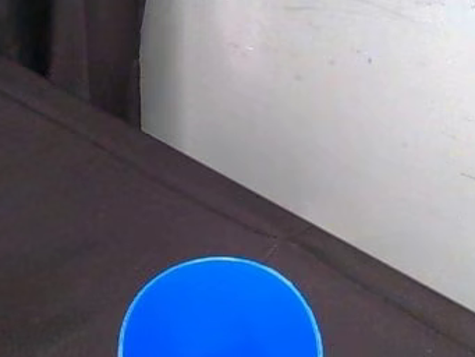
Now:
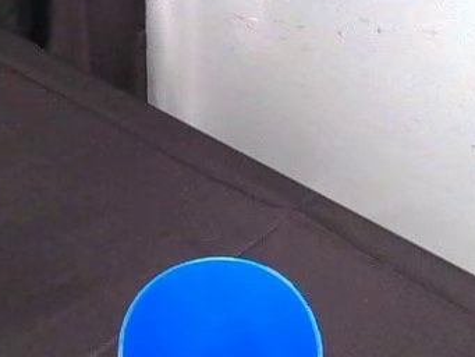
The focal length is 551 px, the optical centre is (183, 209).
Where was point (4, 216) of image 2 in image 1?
[5, 246]
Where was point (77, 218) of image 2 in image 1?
[75, 248]
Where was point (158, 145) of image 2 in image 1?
[154, 175]
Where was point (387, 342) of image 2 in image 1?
out of view
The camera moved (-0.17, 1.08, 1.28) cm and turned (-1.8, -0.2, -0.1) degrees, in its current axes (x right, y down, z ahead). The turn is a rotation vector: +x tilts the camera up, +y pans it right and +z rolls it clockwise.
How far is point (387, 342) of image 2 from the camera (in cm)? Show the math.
Same point in image 1: out of view, so can't triangulate
Estimated depth ~ 33.6 cm
